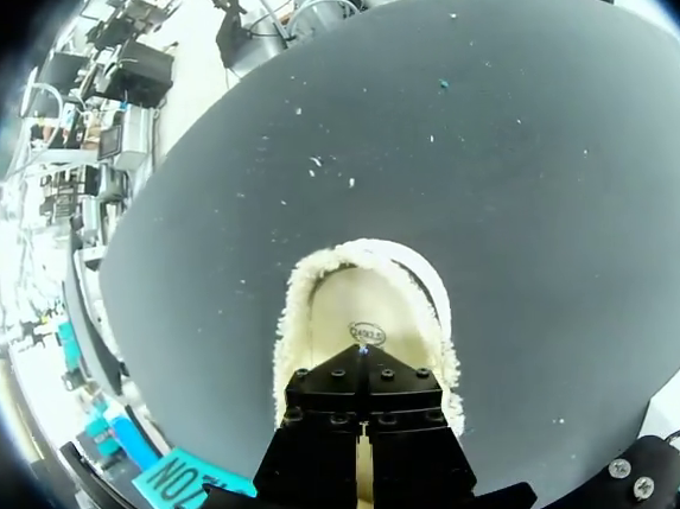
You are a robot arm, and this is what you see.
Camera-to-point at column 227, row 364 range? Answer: The camera is 189 mm from the point at column 227, row 364.
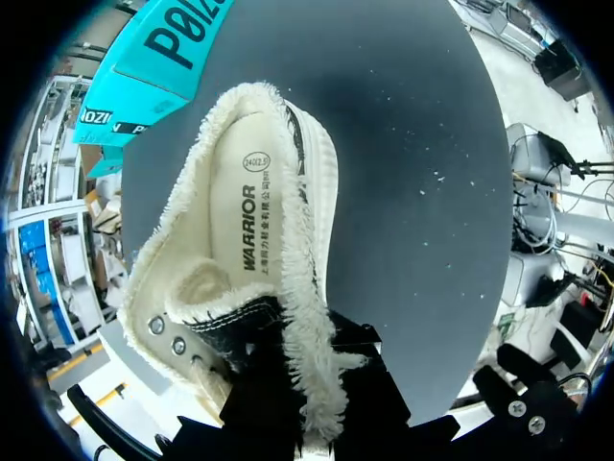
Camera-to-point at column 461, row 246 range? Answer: The camera is 165 mm from the point at column 461, row 246.
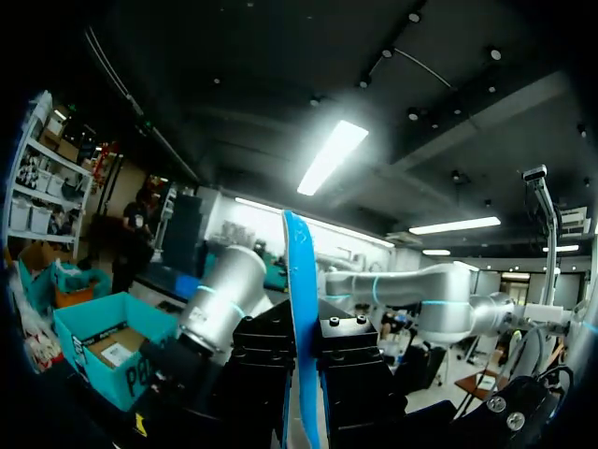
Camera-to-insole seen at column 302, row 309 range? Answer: The camera is 93 mm from the insole seen at column 302, row 309.
